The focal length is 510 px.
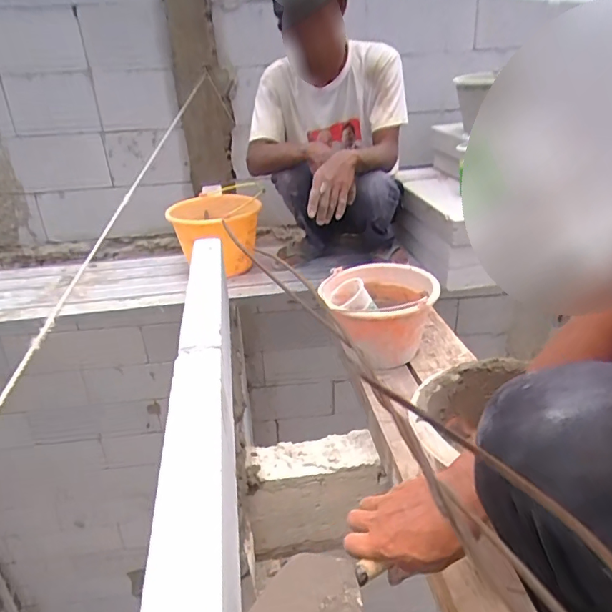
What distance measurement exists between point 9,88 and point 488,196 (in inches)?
71.46

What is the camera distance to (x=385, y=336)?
1.035 metres

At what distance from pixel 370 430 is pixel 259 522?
0.889 feet

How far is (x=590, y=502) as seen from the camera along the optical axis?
0.794ft

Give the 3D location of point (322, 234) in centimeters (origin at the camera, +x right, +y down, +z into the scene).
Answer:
(5.2, -23.4, 164.5)

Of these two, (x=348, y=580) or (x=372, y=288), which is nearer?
(x=348, y=580)

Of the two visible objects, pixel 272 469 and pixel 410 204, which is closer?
pixel 272 469

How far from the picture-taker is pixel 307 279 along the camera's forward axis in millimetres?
1709

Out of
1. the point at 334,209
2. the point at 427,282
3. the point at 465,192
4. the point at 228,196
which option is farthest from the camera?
the point at 228,196

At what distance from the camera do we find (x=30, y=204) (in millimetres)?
1976

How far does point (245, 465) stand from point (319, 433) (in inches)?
73.86

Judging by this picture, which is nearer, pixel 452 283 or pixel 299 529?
pixel 299 529

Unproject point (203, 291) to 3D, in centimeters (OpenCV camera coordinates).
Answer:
(-27.1, -3.9, 133.2)

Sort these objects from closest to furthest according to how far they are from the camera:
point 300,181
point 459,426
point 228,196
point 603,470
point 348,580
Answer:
1. point 603,470
2. point 348,580
3. point 459,426
4. point 300,181
5. point 228,196

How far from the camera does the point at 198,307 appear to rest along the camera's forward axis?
132.0 centimetres

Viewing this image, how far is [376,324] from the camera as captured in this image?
101.5 centimetres

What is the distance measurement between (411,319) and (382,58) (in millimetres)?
872

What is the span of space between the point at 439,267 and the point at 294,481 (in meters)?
1.036

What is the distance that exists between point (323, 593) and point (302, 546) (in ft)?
1.875

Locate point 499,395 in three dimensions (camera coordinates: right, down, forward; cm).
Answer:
(12.1, 5.6, 31.7)

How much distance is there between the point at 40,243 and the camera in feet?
6.915

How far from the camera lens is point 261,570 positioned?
98.9 cm

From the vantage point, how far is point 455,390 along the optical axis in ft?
2.435
